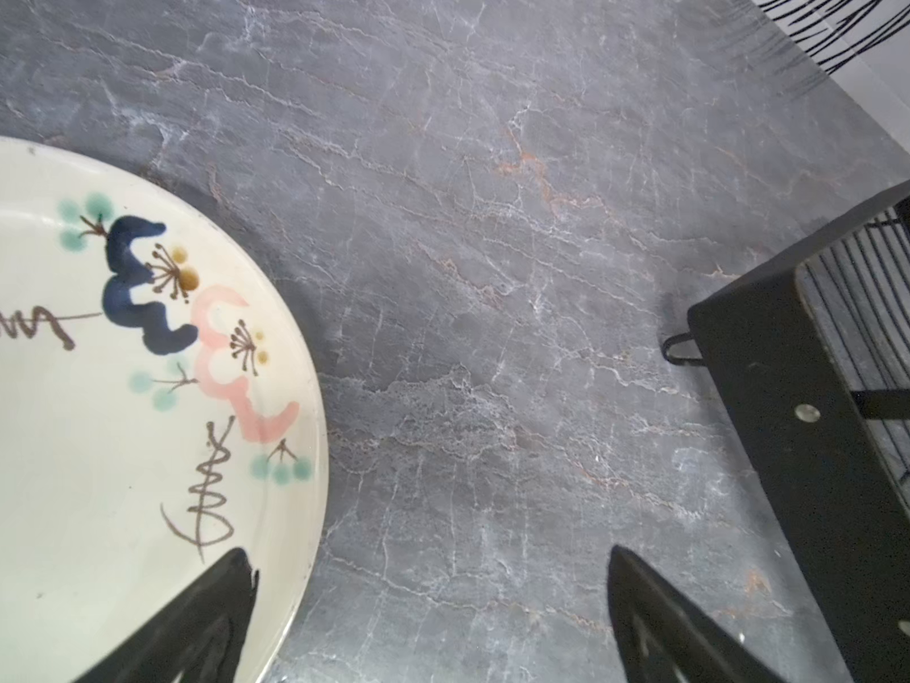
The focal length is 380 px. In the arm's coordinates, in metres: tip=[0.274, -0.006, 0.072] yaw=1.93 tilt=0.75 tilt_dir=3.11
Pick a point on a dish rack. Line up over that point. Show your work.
Dish rack: at (797, 378)
Where the gripper would land: (376, 511)
Offset right in the picture: about 0.174 m
Offset up in the picture: about 0.051 m
Picture right, in the arm's axes = (cos(yaw), sin(yaw)) = (cos(1.93), sin(1.93)) = (-0.352, 0.936)
Picture up, in the arm's axes = (-sin(yaw), cos(yaw)) = (-0.936, -0.352)
Move = offset right * picture right + offset up * picture up = 0.174 * (-0.352, 0.936) + 0.051 * (-0.936, -0.352) = (-0.109, 0.145) m
New position = tip + move = (0.274, -0.006) + (-0.109, 0.145) = (0.165, 0.139) m
Length of the move = sqrt((-0.109)^2 + 0.145^2) = 0.181 m
Already lined up (within 0.02 m)? 0.181 >= 0.02, so no
